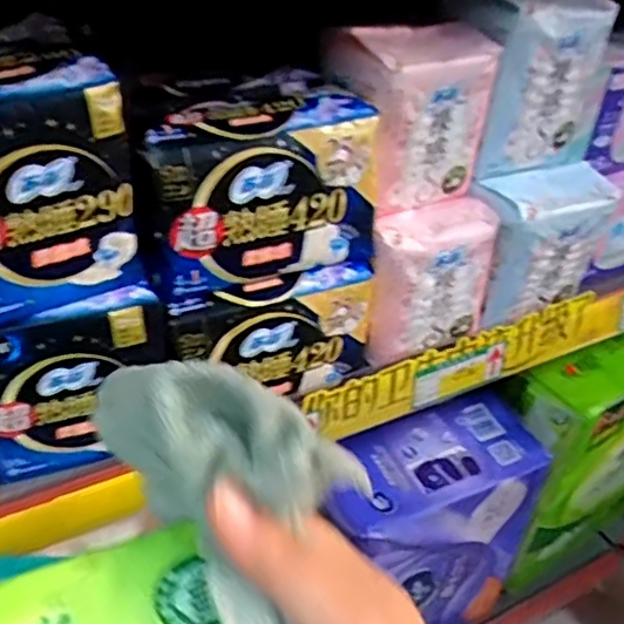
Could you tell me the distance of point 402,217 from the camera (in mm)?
456

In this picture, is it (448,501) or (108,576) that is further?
(448,501)

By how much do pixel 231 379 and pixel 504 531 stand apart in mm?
509

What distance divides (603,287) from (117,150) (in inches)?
17.93

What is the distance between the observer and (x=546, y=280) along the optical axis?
51.5cm

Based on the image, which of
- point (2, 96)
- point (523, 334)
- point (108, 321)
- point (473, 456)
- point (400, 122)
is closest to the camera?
point (2, 96)

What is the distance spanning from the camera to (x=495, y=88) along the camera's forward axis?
0.45 metres

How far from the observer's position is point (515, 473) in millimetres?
583

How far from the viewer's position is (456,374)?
1.700 feet

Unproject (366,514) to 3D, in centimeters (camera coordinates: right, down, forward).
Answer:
(4.5, 16.6, 54.6)

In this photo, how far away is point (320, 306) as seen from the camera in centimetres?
41.7

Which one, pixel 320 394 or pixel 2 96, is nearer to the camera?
pixel 2 96

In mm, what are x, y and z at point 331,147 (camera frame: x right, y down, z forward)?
(11, -94, 380)

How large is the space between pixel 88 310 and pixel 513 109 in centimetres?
30.9

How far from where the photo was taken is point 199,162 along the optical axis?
353 millimetres

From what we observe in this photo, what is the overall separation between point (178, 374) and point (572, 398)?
0.48 m

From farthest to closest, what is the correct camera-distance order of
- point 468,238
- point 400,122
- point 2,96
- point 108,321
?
point 468,238 → point 400,122 → point 108,321 → point 2,96

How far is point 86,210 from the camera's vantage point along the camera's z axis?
32.8 centimetres

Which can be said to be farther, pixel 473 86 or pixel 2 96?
pixel 473 86

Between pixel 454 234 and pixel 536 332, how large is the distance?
0.14 m

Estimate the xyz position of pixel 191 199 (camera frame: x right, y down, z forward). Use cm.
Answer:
(-6.5, -6.1, 35.8)

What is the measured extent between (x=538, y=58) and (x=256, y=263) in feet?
0.77

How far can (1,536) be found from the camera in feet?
1.20
